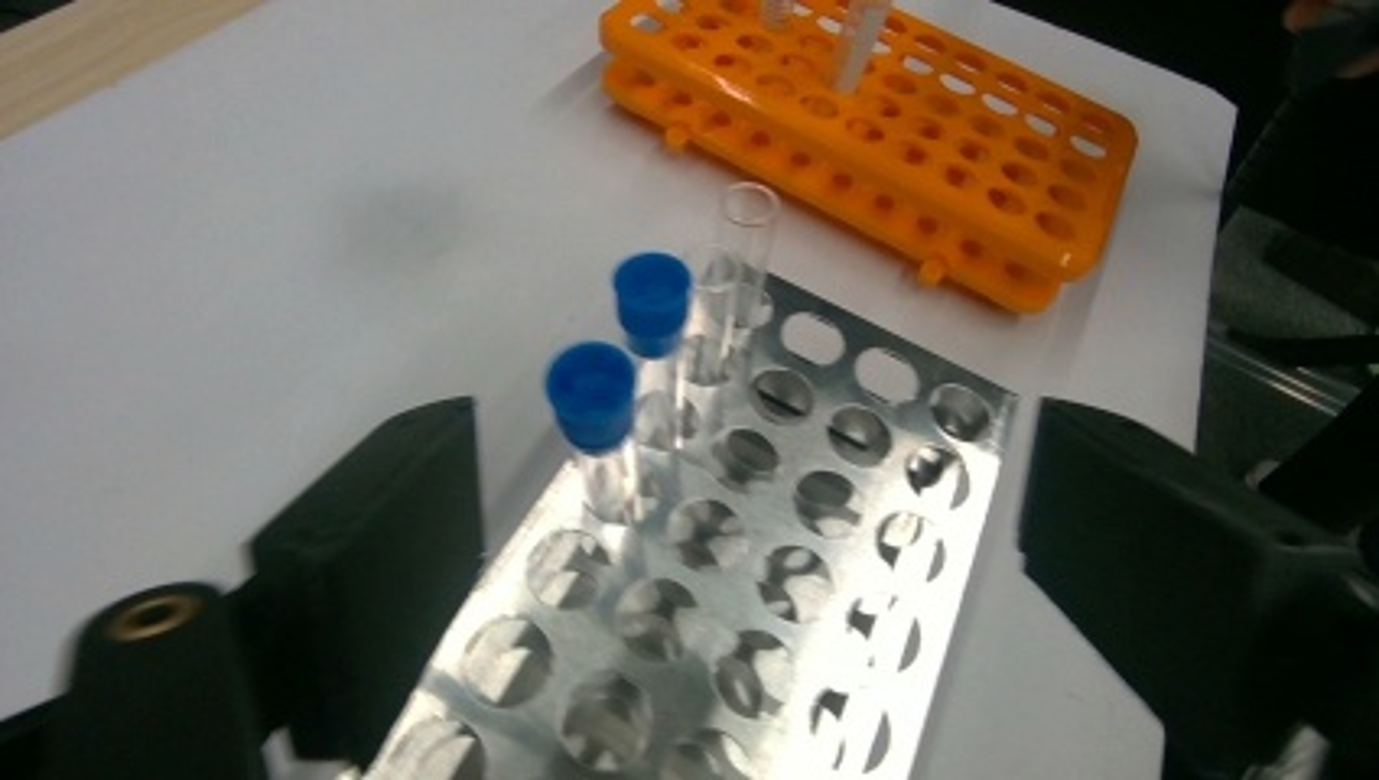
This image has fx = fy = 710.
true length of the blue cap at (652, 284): 21 millimeters
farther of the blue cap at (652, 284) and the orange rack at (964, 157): the orange rack
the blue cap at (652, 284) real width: 14 millimeters
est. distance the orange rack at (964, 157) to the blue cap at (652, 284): 236 millimeters
